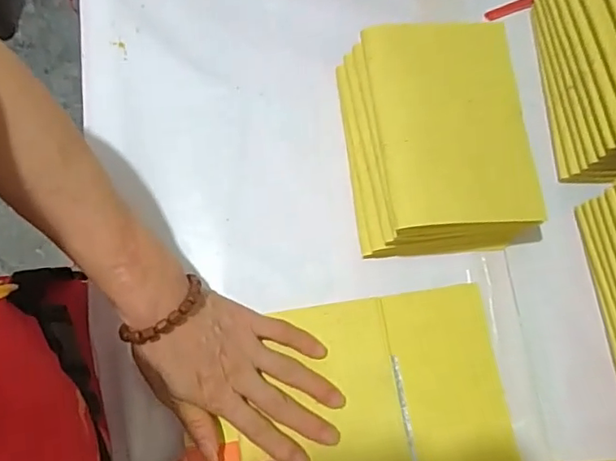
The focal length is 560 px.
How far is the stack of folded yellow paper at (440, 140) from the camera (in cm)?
42.0
